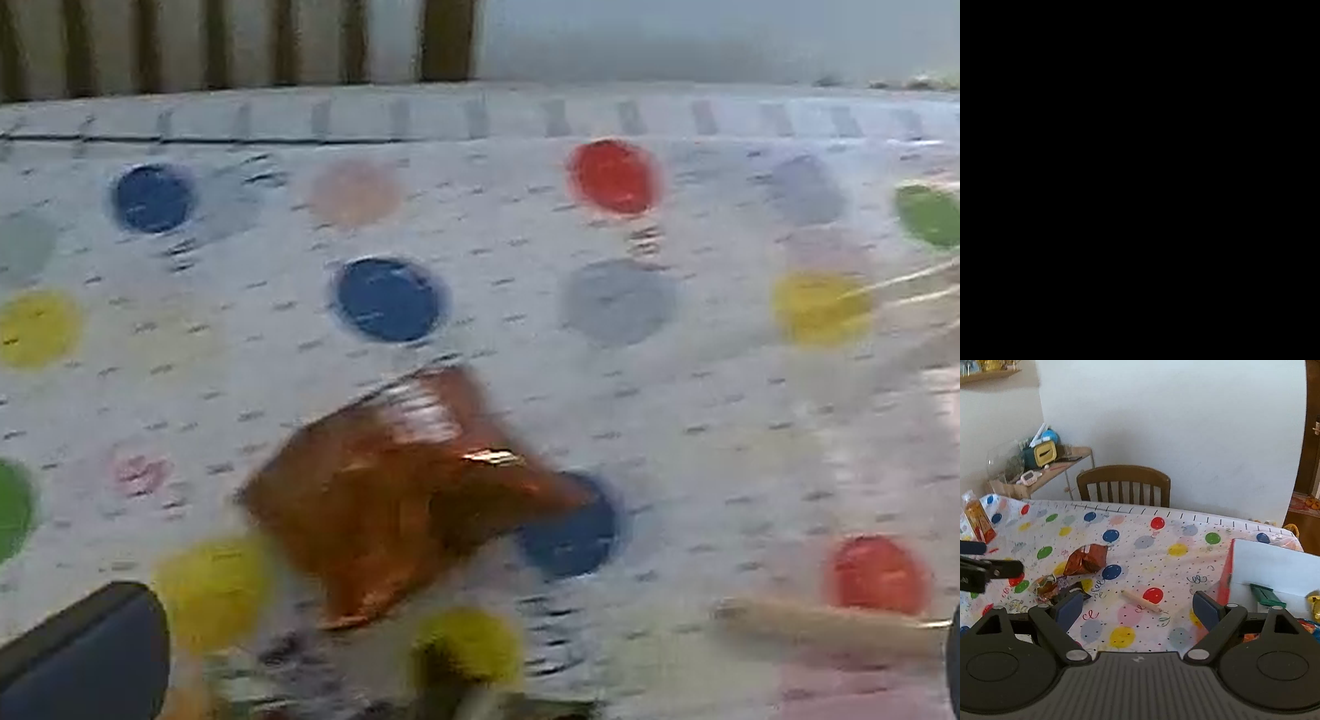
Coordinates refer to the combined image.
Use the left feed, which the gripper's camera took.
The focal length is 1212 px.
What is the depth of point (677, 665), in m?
0.361
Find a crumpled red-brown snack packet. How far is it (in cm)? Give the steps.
Pixel: (404, 488)
Edges: (281, 559), (506, 428)
Span in pixels = √((506 - 281)² + (559 - 428)²) = 260 px
True span ≈ 8.0 cm
Depth = focal length × true span / span in pixels = 1212 × 8.0 / 260 = 37.3 cm
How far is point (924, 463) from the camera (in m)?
0.435
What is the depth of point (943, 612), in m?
0.383
